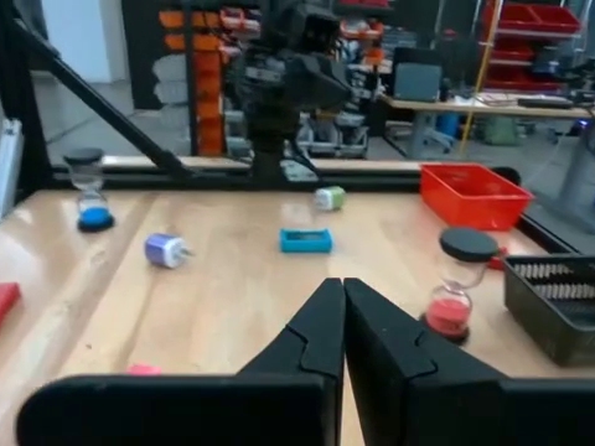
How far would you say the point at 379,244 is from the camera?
20.31 inches

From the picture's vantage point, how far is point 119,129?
1.932ft

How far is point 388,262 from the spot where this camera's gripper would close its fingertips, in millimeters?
383

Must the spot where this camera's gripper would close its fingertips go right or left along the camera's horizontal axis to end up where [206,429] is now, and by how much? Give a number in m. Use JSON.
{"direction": "left", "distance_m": 0.020}

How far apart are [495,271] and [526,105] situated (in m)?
2.03

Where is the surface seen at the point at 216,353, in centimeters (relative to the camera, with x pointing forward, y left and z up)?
(33.4, 6.7, -10.9)

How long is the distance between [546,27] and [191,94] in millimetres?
3251

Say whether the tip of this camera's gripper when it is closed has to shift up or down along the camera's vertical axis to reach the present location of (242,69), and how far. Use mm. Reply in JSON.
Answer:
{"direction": "up", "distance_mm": 188}

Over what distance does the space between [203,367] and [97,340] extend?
99mm

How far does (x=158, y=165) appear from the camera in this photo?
627 mm

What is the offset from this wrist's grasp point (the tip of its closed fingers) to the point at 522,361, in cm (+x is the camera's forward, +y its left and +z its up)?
(23.1, -18.1, -10.0)

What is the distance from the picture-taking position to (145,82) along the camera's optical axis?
3471mm

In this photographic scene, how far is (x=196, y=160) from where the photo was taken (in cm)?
74.9

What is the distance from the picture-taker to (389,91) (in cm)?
206.9

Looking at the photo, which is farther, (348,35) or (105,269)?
(348,35)

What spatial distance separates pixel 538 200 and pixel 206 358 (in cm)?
294.8

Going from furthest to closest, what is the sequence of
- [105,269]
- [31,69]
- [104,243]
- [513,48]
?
[513,48] > [31,69] > [104,243] > [105,269]

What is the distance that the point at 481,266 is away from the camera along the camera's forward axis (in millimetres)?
320

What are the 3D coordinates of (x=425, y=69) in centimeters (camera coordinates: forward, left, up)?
(194.7, -62.6, 74.7)

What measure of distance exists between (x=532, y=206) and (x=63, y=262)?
284.6 centimetres

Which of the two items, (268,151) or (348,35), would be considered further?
(348,35)

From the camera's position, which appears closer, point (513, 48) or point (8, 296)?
point (8, 296)

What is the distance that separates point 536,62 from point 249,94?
4.08m

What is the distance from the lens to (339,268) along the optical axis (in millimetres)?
462

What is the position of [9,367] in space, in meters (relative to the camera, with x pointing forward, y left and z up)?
(0.309, 0.222, -0.111)

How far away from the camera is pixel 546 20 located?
11.765 feet

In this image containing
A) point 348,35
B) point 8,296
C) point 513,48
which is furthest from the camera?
point 513,48
